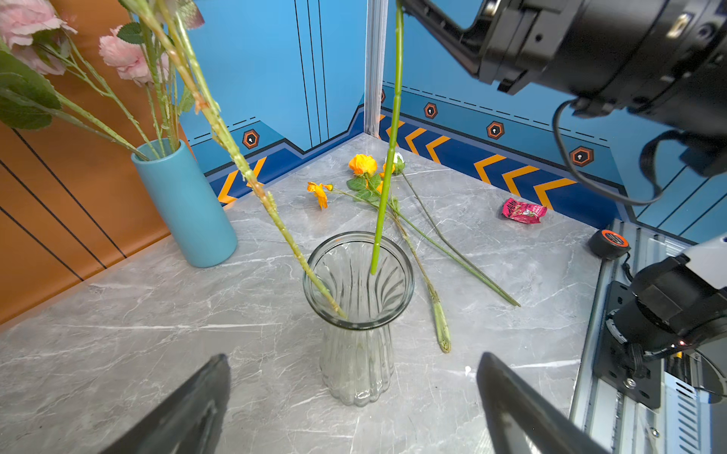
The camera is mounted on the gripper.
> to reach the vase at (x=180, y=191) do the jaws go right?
No
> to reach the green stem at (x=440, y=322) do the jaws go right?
Yes
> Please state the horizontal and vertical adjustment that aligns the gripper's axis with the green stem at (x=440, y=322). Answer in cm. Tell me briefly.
It's 14.4 centimetres to the right and 23.4 centimetres down.
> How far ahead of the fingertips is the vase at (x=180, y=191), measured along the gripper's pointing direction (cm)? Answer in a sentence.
Depth-wise, along the approach, the vase at (x=180, y=191) lies in front of the fingers by 31.4 centimetres.
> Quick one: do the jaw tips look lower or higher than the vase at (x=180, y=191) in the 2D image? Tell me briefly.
In the 2D image, the jaw tips appear lower than the vase at (x=180, y=191).
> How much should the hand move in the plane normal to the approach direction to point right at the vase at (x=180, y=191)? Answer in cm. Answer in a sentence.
The gripper should go 26.3 centimetres to the left and 4.9 centimetres down.
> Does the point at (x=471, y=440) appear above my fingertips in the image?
No.
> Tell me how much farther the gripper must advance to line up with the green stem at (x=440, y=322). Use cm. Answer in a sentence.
In the gripper's forward direction, the gap from the tips to the green stem at (x=440, y=322) measures 23.9 centimetres.
